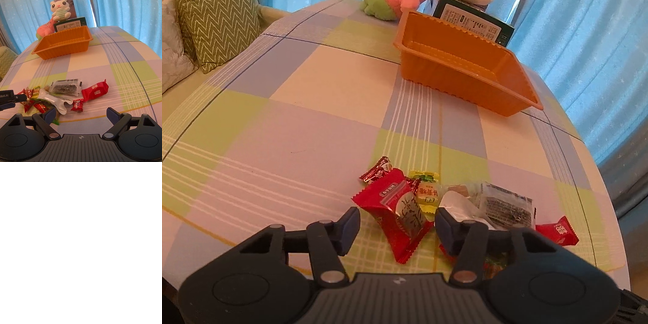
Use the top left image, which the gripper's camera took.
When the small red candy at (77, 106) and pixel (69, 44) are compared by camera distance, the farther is pixel (69, 44).
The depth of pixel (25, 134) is 0.049 metres.
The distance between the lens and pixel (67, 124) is 0.183 metres.
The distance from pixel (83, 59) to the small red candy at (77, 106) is 0.210 metres.
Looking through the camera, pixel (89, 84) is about 0.257 metres away.
